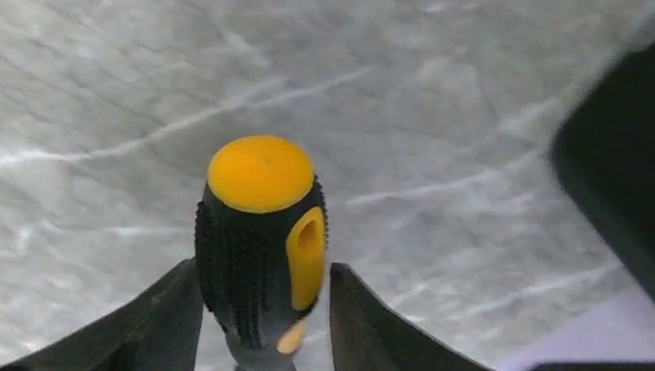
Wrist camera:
How far from the camera would you say the surface at (x=368, y=151) is, in centimetres? Roughly is fine. Number only.

17

Depth comparison between the surface at (x=368, y=88) and the surface at (x=436, y=172): which is farther?

surface at (x=436, y=172)

Estimate the camera's range to the surface at (x=394, y=252). Answer in centimetres. Roughly is fine. Number only.

21

What distance separates the surface at (x=416, y=107) from the camera, in centimetres? Roughly is fine. Number only.

16

distance camera the surface at (x=44, y=250)
Answer in centimetres. Roughly is fine. Number only.

15

What is the depth value of the surface at (x=395, y=82), in centimetres? Roughly is fine. Number only.

15

